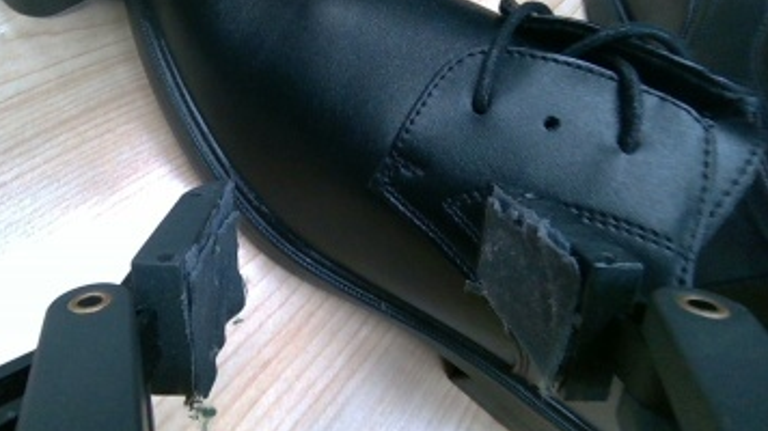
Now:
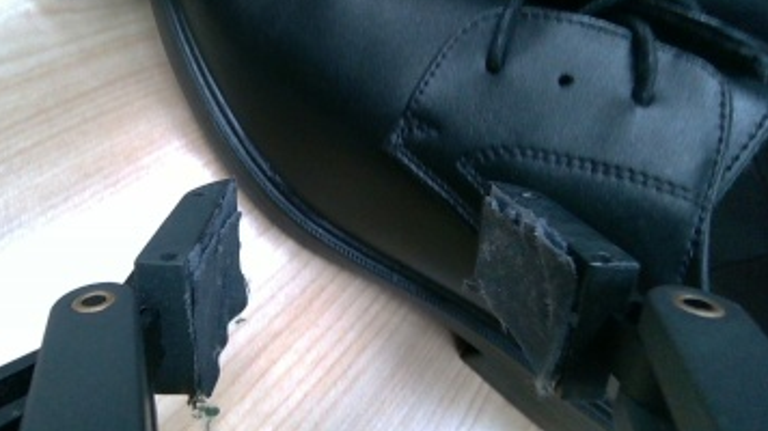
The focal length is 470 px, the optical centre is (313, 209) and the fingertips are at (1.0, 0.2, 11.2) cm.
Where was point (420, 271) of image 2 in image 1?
[407, 301]
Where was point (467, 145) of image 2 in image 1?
[452, 187]
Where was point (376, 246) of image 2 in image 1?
[363, 276]
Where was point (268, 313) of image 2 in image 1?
[257, 342]
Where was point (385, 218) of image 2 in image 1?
[371, 252]
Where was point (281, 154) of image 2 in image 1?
[267, 185]
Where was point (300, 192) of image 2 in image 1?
[288, 223]
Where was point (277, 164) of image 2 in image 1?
[263, 195]
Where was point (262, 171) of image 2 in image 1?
[247, 200]
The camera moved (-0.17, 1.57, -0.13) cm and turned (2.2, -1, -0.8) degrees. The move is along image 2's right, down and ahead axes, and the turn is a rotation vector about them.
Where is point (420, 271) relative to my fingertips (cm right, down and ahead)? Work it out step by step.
Same point in image 1: (407, 301)
Lens distortion: small
With the camera's turn undone = (407, 301) rotated by (-2.2, 1, 0.8) degrees = (415, 322)
Parallax in y = 322 - 271 = 51 px
Pixels from centre = 322 - 209 = 113 px
Depth = (focal length * move down - pixels from centre * move ahead) / parallax = (470 * 1.57 - 113 * (-0.13)) / 51 = (737.9 - (-14.69)) / 51 = 752.59 / 51 = 14.8 cm
Right of the camera = (x - centre x) * depth / focal length = (420 - 313) * 14.8 / 470 = 3.4 cm
Down from the camera = (y - centre y) * depth / focal length = (271 - 209) * 14.8 / 470 = 2.0 cm
Offset = (right, down, depth) - fingertips = (3.4, 2.0, 14.8) - (1.0, 0.2, 11.2) = (2.4, 1.8, 3.6) cm
If I closed now, would that point be between the fingertips? no
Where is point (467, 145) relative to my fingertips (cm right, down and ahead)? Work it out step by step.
Same point in image 1: (452, 187)
Lens distortion: small
With the camera's turn undone = (452, 187) rotated by (-2.2, 1, 0.8) degrees = (461, 207)
Parallax in y = 207 - 145 = 62 px
Pixels from centre = 207 - 209 = -2 px
Depth = (focal length * move down - pixels from centre * move ahead) / parallax = (470 * 1.57 - (-2) * (-0.13)) / 62 = (737.9 - 0.26) / 62 = 737.64 / 62 = 11.9 cm
Right of the camera = (x - centre x) * depth / focal length = (467 - 313) * 11.9 / 470 = 3.9 cm
Down from the camera = (y - centre y) * depth / focal length = (145 - 209) * 11.9 / 470 = -1.6 cm
Offset = (right, down, depth) - fingertips = (3.9, -1.6, 11.9) - (1.0, 0.2, 11.2) = (2.9, -1.8, 0.7) cm
If I closed now, would that point be between the fingertips? maybe
